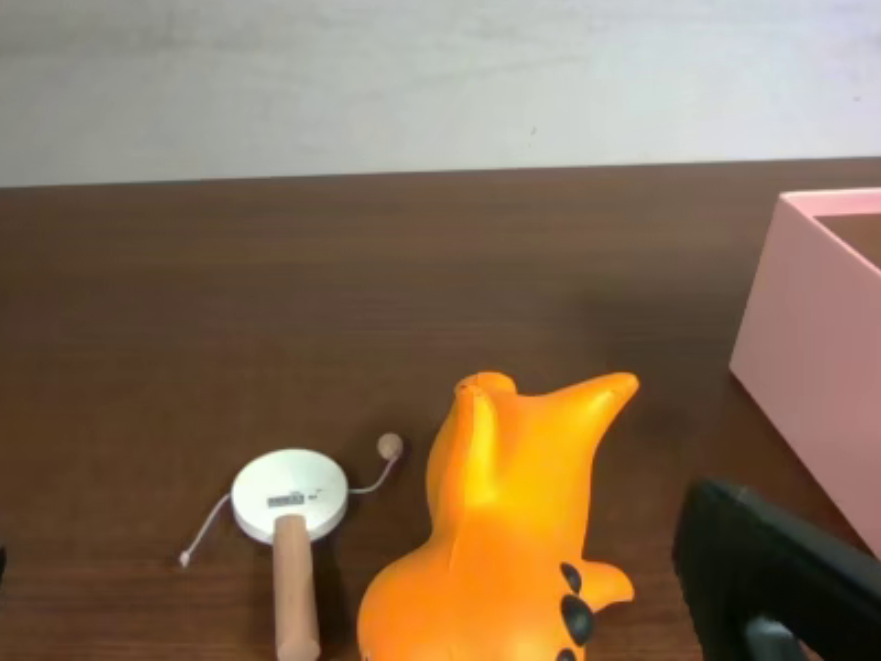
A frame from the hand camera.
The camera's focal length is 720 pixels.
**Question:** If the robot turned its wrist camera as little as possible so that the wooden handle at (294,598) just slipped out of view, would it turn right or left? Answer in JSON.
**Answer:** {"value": "right"}

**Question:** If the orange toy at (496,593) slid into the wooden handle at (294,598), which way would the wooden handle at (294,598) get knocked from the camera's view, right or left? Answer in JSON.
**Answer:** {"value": "left"}

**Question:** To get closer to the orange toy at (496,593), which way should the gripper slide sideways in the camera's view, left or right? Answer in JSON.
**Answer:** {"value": "right"}

